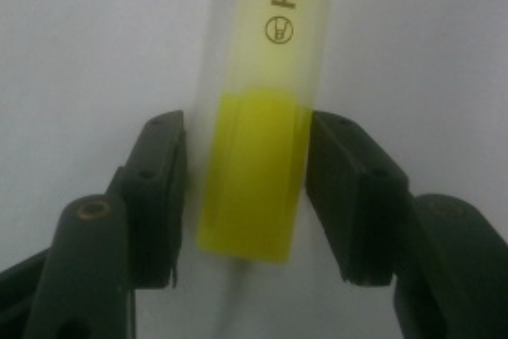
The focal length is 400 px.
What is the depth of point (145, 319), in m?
0.11
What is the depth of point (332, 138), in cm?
8.3
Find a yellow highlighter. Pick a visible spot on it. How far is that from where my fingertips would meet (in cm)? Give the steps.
Where the fingertips would meet: at (243, 145), depth ≈ 11.4 cm
Yellow highlighter: at (265, 114), depth ≈ 8.9 cm
Forward = object depth − fingertip depth = 8.9 − 11.4 = -2.5 cm
Right of the fingertips ≈ 0.3 cm
Down from the fingertips ≈ -0.9 cm
Distance = √(forward² + right² + down²) = √((-2.5)² + 0.3² + (-0.9)²) = 2.7 cm
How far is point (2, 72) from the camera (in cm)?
11.3
